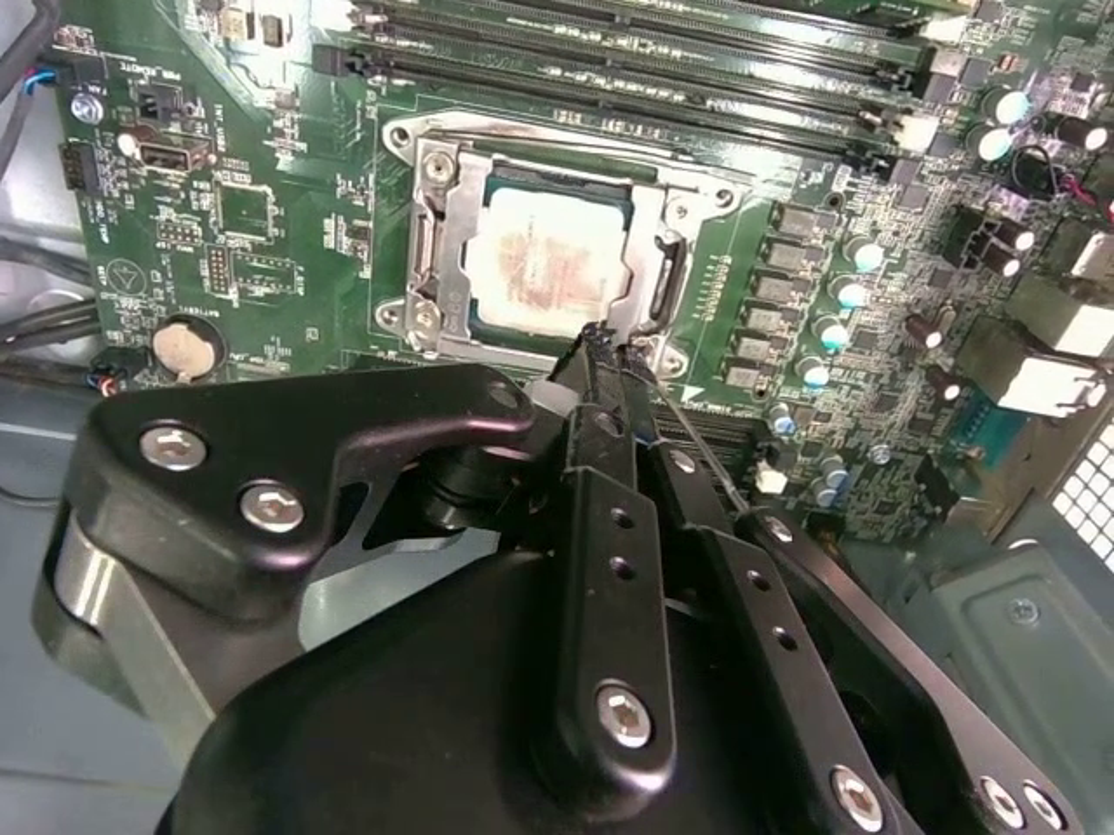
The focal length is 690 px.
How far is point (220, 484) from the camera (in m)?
0.068
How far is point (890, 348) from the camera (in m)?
0.224
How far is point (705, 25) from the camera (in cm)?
17.5
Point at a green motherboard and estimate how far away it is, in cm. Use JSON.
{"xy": [319, 183], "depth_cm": 20.1}
